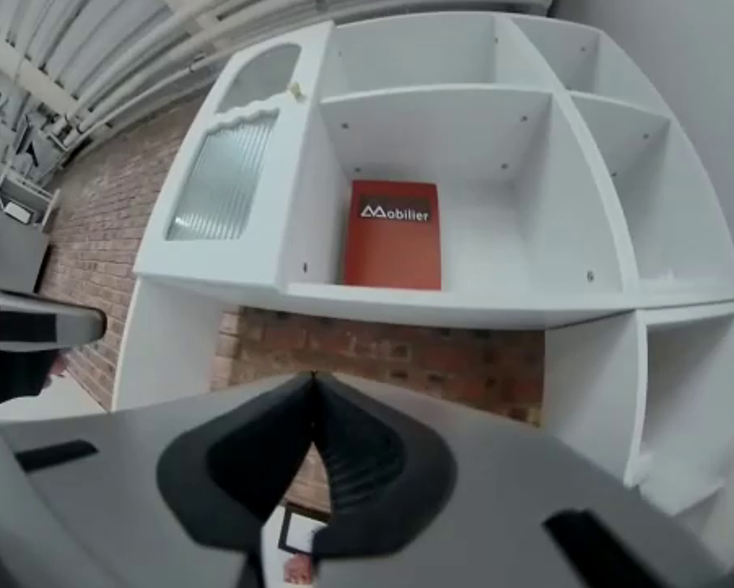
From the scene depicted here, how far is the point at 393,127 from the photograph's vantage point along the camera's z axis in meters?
0.38

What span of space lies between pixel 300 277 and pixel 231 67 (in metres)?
0.60

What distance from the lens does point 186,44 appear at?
685mm

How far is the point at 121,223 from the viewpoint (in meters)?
0.82

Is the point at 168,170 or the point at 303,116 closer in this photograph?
the point at 303,116

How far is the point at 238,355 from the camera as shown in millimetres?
594

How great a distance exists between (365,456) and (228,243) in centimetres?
29.1

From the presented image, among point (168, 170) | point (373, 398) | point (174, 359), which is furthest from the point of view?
point (168, 170)

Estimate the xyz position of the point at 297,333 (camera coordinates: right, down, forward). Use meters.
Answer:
(-0.167, 0.098, 0.585)

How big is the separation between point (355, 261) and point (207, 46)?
154.4cm

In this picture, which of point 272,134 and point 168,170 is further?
point 168,170

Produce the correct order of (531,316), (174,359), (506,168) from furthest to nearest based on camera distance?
(506,168)
(174,359)
(531,316)

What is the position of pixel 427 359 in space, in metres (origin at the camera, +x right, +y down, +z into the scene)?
(0.129, 0.139, 0.534)

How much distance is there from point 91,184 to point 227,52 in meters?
1.47

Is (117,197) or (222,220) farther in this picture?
(117,197)

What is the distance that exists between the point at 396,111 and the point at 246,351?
2.084 ft

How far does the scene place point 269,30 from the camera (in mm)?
751

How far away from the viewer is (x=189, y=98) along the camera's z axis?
100.6cm

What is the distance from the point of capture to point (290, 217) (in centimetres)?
27.6

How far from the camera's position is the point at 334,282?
47.5 centimetres

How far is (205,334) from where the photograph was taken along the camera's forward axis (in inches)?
19.38

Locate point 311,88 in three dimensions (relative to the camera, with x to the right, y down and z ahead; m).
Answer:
(-0.079, -0.339, 0.316)

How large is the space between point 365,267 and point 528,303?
26.3cm
